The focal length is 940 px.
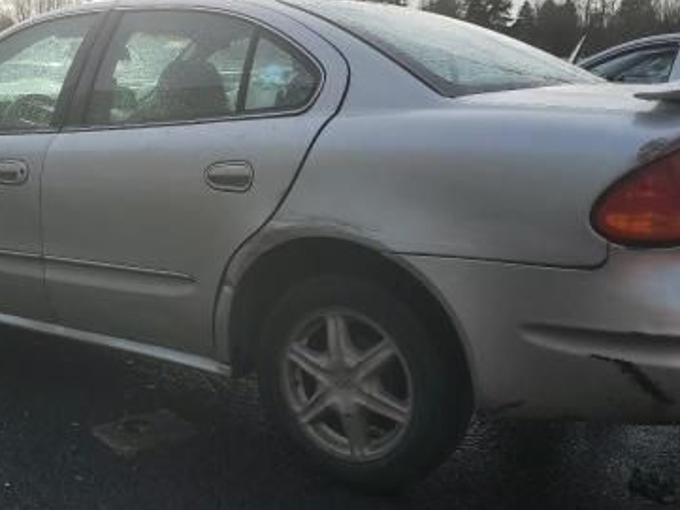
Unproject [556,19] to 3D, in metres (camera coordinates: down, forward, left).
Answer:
(-17.20, 70.12, -15.71)

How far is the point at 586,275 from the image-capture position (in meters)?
2.44

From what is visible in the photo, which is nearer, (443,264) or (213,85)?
(443,264)

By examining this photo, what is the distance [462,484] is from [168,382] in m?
1.51

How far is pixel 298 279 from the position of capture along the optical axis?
3.03m

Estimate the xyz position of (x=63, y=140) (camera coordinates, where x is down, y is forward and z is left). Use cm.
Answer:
(-44, 348, 105)

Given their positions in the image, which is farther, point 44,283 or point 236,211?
point 44,283

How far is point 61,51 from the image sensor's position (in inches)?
145

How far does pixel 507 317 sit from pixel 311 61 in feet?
3.50

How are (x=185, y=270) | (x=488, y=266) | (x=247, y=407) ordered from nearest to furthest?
(x=488, y=266) → (x=185, y=270) → (x=247, y=407)

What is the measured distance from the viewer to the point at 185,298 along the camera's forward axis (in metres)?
3.16

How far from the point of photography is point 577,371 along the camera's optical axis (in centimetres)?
252

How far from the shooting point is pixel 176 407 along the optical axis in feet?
12.4

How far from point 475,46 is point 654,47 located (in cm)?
608

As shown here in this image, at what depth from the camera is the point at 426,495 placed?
3.00 m

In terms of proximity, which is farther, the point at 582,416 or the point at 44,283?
the point at 44,283

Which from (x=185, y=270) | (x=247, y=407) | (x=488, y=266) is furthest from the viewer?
(x=247, y=407)

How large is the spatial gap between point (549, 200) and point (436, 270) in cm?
37

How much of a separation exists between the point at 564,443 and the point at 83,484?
171 cm

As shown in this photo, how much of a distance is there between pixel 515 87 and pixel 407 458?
125 centimetres

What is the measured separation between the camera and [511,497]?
9.90 ft

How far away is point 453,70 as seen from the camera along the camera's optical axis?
3.08 m

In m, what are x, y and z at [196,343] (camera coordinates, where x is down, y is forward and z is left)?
(0.31, 3.20, 0.49)
